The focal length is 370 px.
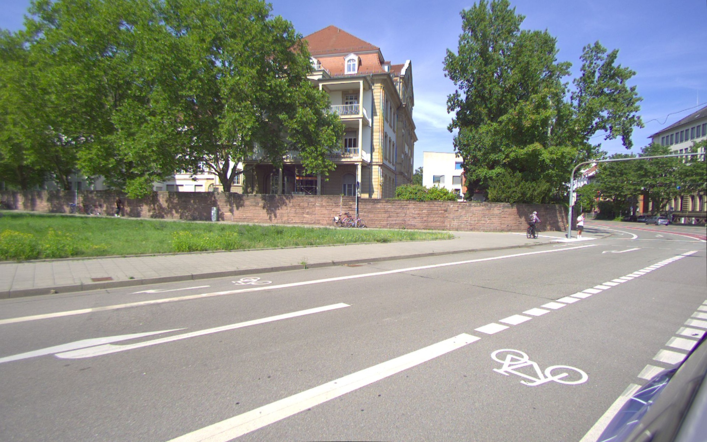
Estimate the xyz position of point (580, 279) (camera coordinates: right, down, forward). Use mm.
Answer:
(5583, 1456, 8807)

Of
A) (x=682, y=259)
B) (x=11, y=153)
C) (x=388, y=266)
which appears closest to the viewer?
(x=388, y=266)

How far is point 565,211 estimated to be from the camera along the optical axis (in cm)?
3407

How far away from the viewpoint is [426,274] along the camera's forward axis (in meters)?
9.29

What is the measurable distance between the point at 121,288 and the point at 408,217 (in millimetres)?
22477

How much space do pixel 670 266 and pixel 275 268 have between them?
1215 centimetres

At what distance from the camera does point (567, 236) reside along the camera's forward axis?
26.4 meters

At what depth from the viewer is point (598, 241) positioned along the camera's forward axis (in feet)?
74.4

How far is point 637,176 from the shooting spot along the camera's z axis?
72.3 metres

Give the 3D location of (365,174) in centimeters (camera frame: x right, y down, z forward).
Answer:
(189, -449, 4007)

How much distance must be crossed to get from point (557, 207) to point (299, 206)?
22990mm

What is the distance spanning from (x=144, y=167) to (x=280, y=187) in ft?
46.4

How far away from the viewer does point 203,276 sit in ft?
27.4

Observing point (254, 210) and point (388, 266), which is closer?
point (388, 266)

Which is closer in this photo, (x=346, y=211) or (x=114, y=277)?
(x=114, y=277)

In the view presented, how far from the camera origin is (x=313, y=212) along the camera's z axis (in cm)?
2814

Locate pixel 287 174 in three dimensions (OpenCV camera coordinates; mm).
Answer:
(-6736, -4455, 40111)

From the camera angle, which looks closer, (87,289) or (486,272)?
(87,289)

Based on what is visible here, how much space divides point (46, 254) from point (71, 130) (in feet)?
87.4

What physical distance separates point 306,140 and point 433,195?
10.5 m

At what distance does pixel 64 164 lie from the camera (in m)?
39.9

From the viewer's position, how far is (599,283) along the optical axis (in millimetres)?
8461

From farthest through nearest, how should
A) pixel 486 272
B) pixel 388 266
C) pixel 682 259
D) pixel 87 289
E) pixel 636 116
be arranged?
pixel 636 116 → pixel 682 259 → pixel 388 266 → pixel 486 272 → pixel 87 289
